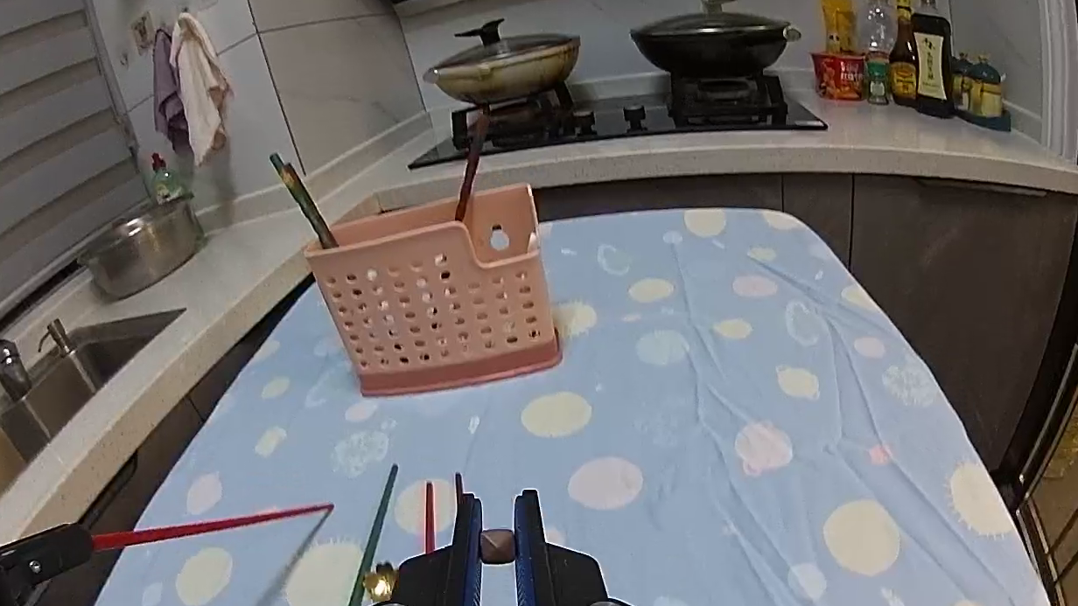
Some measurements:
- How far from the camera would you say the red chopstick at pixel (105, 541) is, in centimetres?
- 19.6 centimetres
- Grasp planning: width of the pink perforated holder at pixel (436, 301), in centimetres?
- 17.7 centimetres
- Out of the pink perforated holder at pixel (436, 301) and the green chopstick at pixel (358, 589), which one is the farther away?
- the pink perforated holder
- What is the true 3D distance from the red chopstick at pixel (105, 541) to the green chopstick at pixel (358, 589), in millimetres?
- 162 millimetres
